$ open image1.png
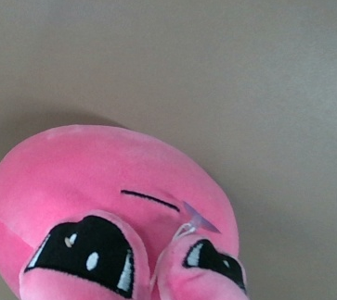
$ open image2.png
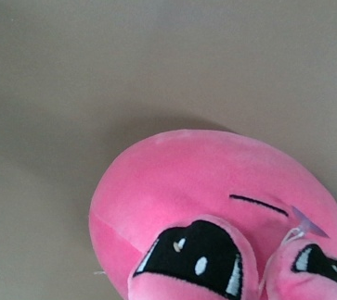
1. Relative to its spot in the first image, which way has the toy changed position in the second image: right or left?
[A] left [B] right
B
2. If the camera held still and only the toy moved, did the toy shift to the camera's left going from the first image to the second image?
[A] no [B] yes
A
